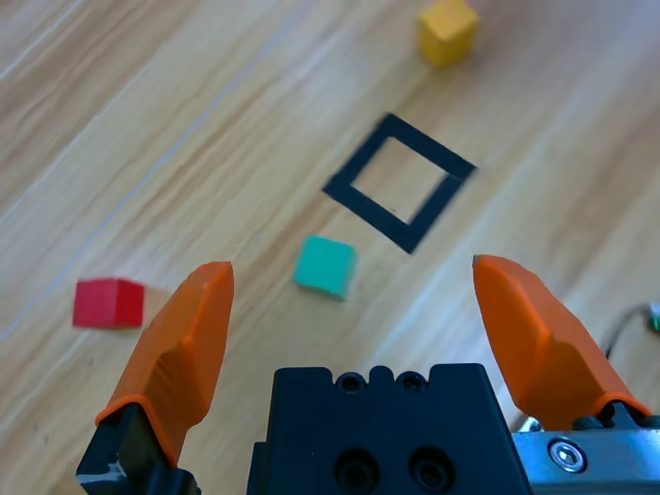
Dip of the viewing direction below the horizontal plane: 73°
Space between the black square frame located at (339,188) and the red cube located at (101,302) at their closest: 18.6cm
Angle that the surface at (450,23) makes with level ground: 1°
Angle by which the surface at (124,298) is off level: 90°
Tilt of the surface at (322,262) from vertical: 89°
